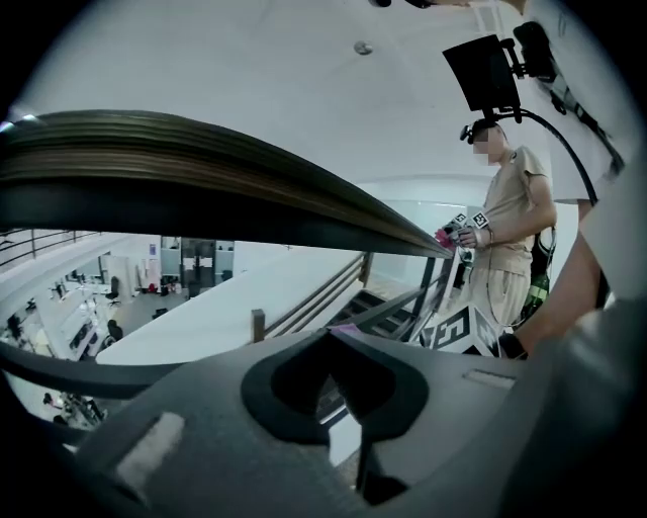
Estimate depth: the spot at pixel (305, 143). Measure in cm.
370 centimetres

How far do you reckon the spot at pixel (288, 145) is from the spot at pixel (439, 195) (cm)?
436 centimetres

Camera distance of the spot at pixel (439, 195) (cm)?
322 centimetres

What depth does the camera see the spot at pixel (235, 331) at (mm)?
1543 millimetres

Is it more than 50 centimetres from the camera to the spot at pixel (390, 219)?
Nope

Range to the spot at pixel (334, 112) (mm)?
2588 millimetres

